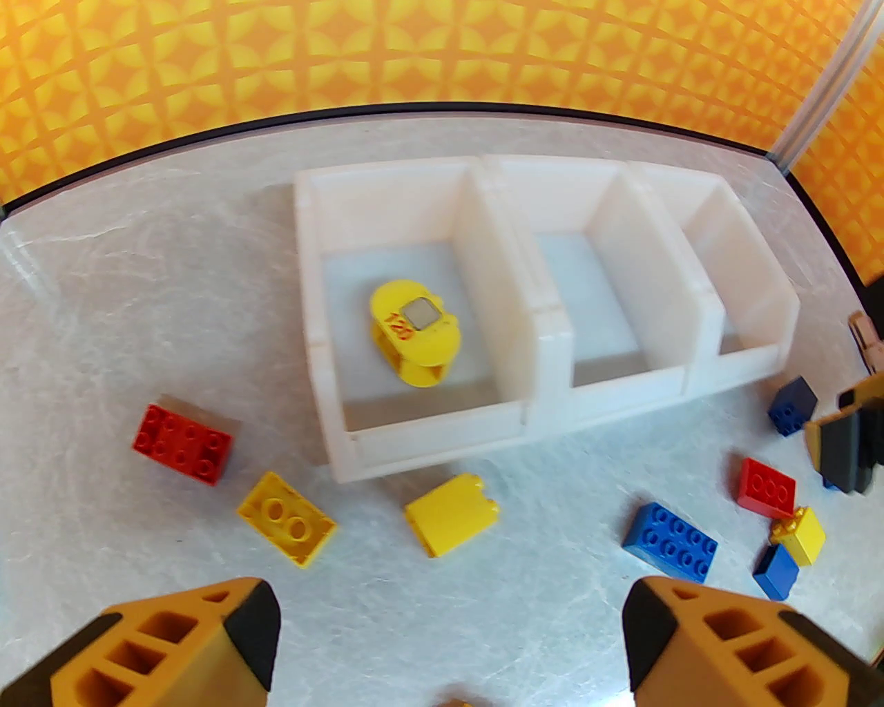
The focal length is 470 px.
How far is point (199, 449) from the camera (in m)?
0.239
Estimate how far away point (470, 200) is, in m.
0.285
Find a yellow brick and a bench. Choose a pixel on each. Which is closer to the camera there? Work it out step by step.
Yellow brick: pixel (452, 515), depth ≈ 23.2 cm
Bench: pixel (174, 277), depth ≈ 30.6 cm
Compare the depths: 23.2 < 30.6
Answer: yellow brick
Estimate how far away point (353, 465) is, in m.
0.233
